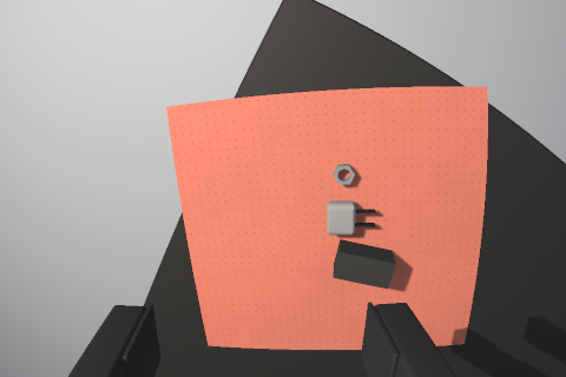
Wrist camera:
<question>how far left-right is the nut at 343,167 relative to the hand
Answer in centimeters.</question>
<answer>right by 7.1</answer>
<question>Give me the depth of the nut at 343,167. Answer in centimeters. Leave out the unit.</question>
<answer>32.1</answer>
<question>move needed by the fingertips to reach point 531,143, gripper frame
Answer in centimeters.</question>
<answer>right by 24.3, up by 5.6 and forward by 18.0</answer>
<question>You're trying to reach the charger at 344,218. Move left or right?</question>
<answer>right</answer>
<question>Find the gripper-frame vertical offset from the pointing axis to the nut at 343,167. Answer in centimeters.</question>
<answer>up by 2.4</answer>
